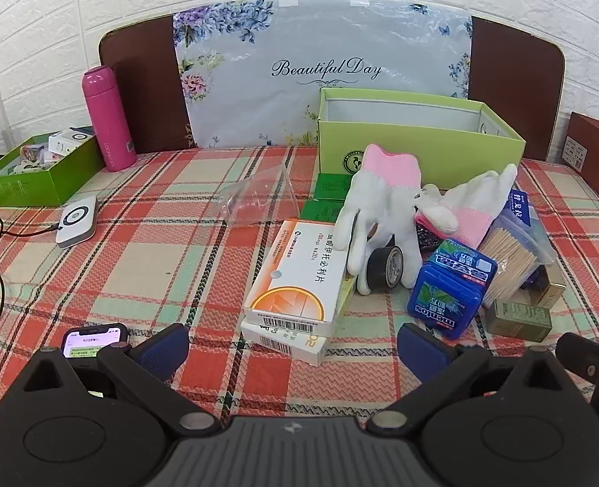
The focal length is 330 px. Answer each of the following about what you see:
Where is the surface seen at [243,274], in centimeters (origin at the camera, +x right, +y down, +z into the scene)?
(-5.4, 3.0, 30.8)

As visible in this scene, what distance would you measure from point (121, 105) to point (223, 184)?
0.880 ft

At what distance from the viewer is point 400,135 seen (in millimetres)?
360

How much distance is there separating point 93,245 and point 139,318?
0.500ft

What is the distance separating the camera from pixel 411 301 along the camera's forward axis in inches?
9.93

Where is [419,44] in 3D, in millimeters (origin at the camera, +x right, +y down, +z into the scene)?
(189, -309, 416)

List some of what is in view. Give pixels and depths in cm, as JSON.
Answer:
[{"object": "olive carton", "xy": [518, 320], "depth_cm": 22.2}, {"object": "open light-green box", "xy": [420, 143], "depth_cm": 36.3}, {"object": "pink flask", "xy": [108, 121], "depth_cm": 46.6}, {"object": "phone", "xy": [95, 338], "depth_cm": 24.0}]

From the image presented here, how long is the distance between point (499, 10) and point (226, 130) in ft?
1.760

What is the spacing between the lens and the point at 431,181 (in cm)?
39.8

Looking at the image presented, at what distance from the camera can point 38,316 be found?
25.9cm

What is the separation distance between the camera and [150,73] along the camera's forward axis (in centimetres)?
46.9

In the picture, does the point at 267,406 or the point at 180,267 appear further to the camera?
the point at 180,267

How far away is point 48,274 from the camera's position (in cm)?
30.6

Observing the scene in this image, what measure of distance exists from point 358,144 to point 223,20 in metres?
0.297

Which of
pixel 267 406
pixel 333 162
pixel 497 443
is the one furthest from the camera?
pixel 333 162

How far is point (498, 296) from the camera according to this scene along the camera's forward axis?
0.254m

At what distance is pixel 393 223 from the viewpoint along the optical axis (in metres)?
0.300

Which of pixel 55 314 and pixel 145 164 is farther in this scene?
pixel 145 164
